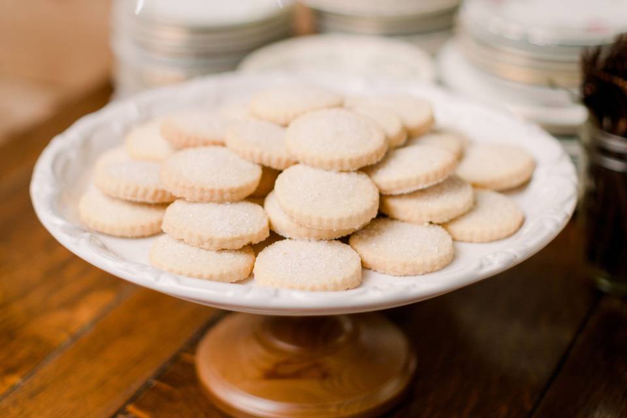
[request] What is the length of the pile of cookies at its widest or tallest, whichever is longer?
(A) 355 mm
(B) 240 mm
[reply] B
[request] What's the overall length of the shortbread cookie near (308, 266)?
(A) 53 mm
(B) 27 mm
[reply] A
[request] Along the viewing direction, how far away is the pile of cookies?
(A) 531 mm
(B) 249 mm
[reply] A
